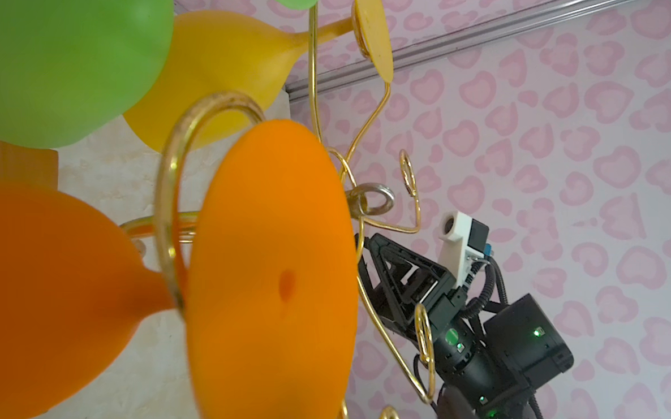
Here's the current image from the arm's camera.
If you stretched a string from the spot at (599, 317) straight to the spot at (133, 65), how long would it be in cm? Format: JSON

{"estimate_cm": 77.7}

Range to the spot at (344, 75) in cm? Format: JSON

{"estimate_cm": 85.0}

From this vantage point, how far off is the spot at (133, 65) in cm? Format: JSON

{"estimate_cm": 17.7}

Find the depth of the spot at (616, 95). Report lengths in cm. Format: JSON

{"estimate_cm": 66.0}

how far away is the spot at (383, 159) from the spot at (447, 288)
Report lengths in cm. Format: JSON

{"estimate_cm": 50.1}

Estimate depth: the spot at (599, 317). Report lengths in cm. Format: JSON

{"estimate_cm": 65.6}

